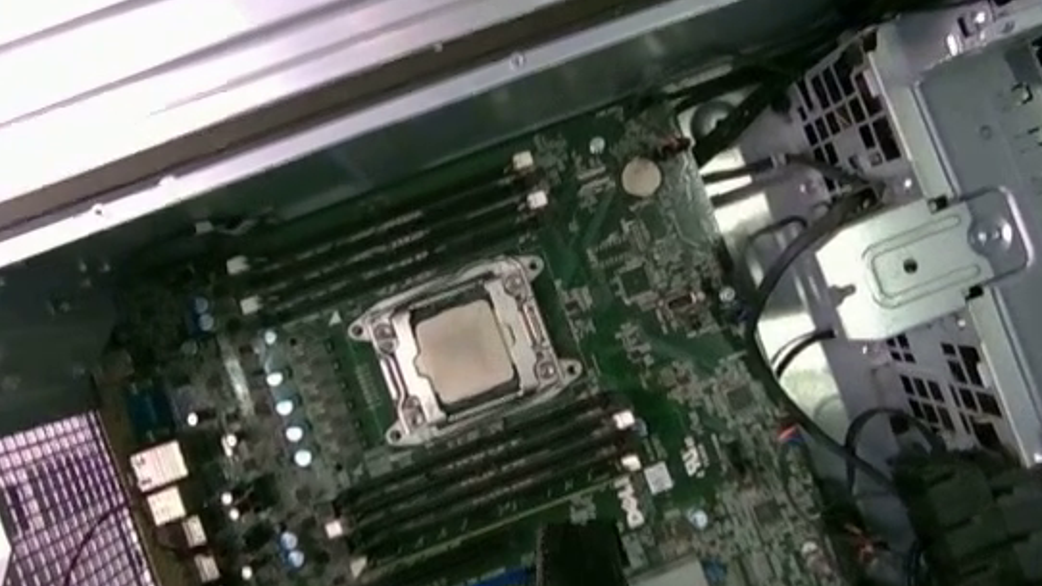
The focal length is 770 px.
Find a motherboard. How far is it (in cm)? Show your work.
Pixel: (416, 371)
Endpoints: (161, 536), (743, 355)
Size in the image = √((743 - 161)² + (536 - 355)²) = 609 px
Physical size ≈ 29.8 cm
Distance = focal length · physical size / size in the image = 770 · 29.8 / 609 = 37.7 cm
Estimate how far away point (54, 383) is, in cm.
30.2
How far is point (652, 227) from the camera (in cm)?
39.2
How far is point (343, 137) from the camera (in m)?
0.239
